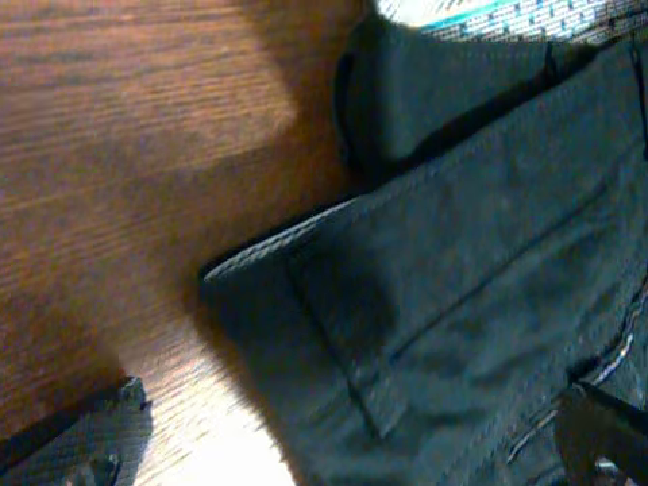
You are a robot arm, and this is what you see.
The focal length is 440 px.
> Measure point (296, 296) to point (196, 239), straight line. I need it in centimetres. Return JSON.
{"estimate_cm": 3.0}
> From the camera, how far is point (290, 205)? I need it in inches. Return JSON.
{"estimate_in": 5.2}
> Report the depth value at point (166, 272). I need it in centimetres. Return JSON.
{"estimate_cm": 11.1}
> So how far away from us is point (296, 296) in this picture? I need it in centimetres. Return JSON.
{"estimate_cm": 12.1}
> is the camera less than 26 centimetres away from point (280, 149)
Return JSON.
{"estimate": true}
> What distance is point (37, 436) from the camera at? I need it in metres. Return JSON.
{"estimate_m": 0.068}
